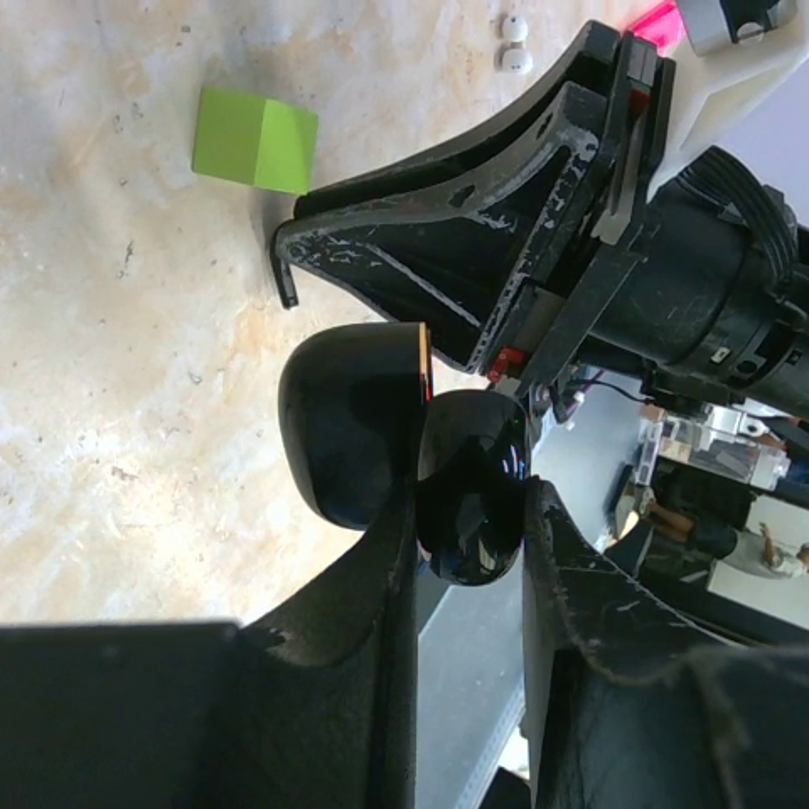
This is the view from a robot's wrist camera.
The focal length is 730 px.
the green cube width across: 0.034 m
